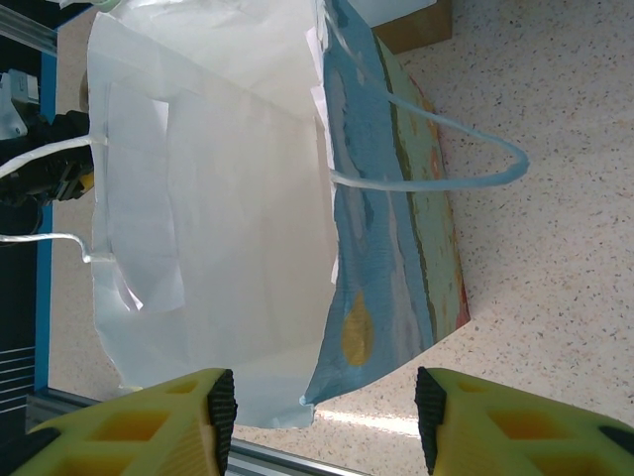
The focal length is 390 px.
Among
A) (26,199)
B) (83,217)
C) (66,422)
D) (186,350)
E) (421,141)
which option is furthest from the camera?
(83,217)

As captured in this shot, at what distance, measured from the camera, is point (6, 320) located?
738 millimetres

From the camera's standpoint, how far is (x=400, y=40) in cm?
37.5

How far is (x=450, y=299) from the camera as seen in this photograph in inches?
11.82

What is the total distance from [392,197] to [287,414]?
0.132 m

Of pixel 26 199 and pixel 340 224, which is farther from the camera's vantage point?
pixel 26 199

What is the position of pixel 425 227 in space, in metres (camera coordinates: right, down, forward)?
(0.075, -0.010, 0.271)

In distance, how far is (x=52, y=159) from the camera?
14.83 inches

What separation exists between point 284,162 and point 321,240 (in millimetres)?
88

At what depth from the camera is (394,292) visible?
195 mm

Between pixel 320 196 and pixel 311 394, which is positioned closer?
pixel 311 394

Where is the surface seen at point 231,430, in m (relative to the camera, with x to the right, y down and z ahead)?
(-0.021, 0.045, 0.092)

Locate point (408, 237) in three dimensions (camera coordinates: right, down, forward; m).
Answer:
(0.054, -0.003, 0.234)

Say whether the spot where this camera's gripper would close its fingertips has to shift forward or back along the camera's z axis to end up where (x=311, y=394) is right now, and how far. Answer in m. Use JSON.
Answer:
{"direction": "forward", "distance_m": 0.033}

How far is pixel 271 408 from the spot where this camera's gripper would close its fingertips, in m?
0.056

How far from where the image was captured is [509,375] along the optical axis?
0.333 meters

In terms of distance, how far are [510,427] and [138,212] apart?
0.213 meters

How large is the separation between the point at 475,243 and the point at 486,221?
0.022 meters

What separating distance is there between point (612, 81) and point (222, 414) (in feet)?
1.236

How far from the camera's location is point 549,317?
32.0 cm

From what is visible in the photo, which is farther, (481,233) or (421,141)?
(481,233)

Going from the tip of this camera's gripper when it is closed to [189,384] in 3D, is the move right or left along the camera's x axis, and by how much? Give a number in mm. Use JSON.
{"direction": "left", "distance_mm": 28}

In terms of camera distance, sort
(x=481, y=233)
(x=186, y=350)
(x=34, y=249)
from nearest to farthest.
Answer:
(x=186, y=350) < (x=481, y=233) < (x=34, y=249)

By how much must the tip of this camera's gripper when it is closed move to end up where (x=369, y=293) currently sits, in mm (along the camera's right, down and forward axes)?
(20, -13, 68)

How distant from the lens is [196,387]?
0.079 meters

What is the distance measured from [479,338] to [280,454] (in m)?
0.270

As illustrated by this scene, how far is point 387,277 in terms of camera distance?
0.189m
